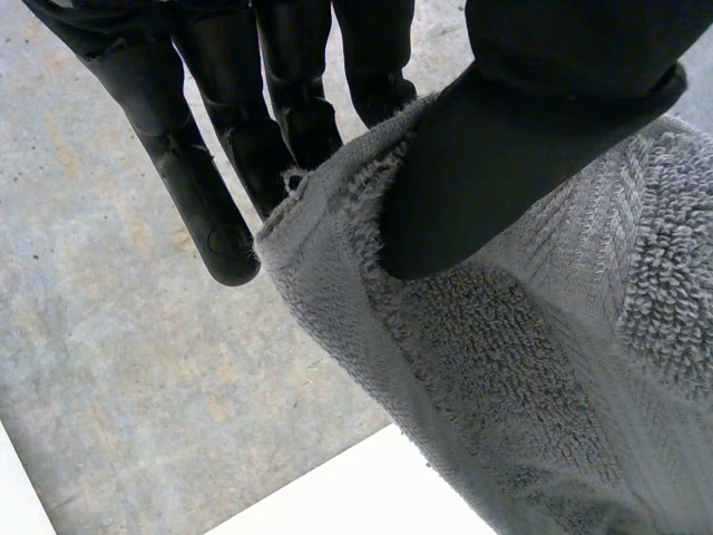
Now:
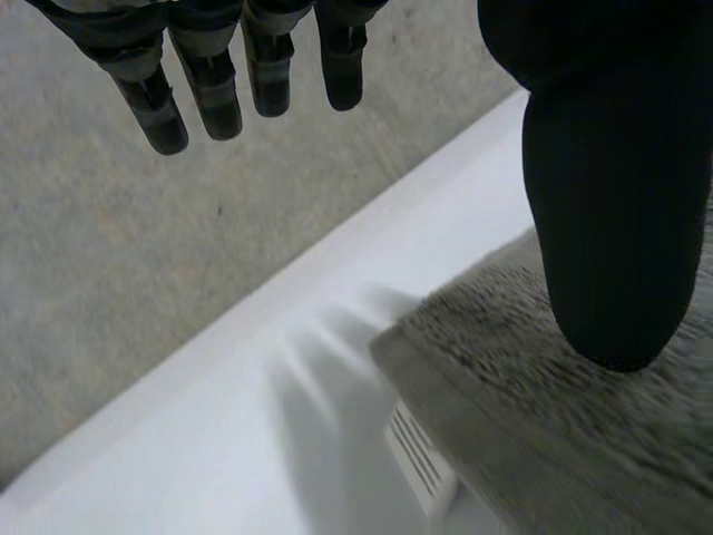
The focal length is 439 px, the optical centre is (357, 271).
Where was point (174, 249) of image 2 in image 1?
[257, 430]
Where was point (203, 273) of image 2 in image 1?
[273, 452]
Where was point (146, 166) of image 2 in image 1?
[251, 368]
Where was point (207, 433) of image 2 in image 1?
out of view
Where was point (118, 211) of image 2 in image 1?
[225, 397]
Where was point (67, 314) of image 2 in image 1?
[173, 469]
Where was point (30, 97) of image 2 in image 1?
[190, 316]
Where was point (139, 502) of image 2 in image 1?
out of view
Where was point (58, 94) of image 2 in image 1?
[207, 315]
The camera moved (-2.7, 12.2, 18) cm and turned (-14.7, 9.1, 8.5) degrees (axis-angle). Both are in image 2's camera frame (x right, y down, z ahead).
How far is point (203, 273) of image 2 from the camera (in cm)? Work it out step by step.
Same point in image 1: (273, 452)
Lens distortion: small
Corrected for the turn = (273, 452) rotated by (14.7, -9.1, -8.5) degrees = (226, 350)
Parallax in y = 350 - 273 = 77 px
Pixels from centre = 350 - 271 = 79 px
Depth = (focal length * move down - pixels from centre * move ahead) / parallax = (439 * 12.2 - 79 * 18) / 77 = (5355.8 - 1422) / 77 = 3933.8 / 77 = 51.1 cm
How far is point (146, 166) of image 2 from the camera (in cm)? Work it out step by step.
Same point in image 1: (251, 368)
Lens distortion: small
Corrected for the turn = (251, 368) rotated by (14.7, -9.1, -8.5) degrees = (186, 276)
Parallax in y = 276 - 166 = 110 px
Pixels from centre = 276 - 271 = 5 px
Depth = (focal length * move down - pixels from centre * move ahead) / parallax = (439 * 12.2 - 5 * 18) / 110 = (5355.8 - 90) / 110 = 5265.8 / 110 = 47.9 cm
